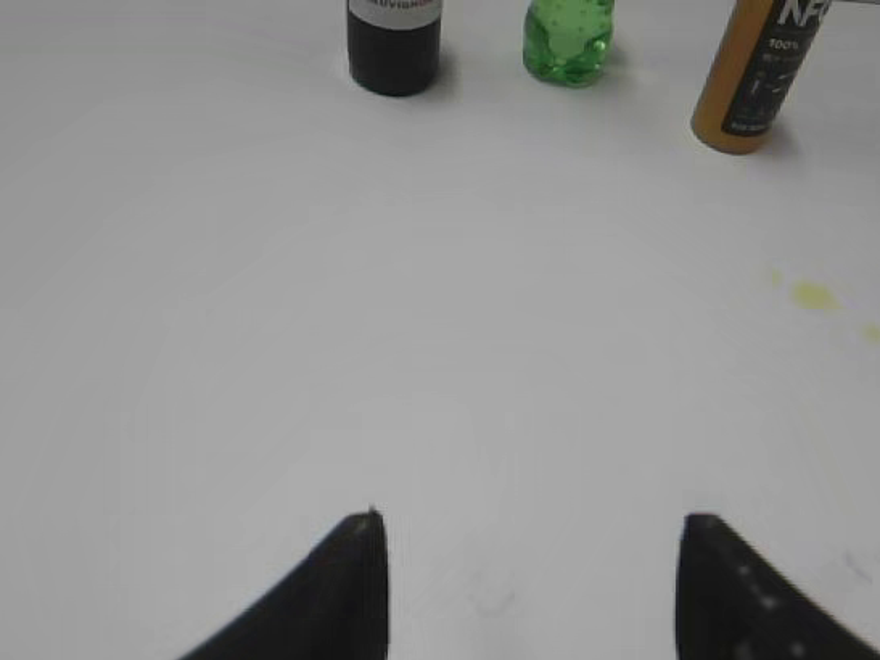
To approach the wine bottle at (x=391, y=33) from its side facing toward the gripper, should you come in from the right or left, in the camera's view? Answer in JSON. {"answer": "right"}
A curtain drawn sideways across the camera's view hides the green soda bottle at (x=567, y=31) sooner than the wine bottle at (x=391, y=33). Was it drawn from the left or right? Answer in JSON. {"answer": "right"}
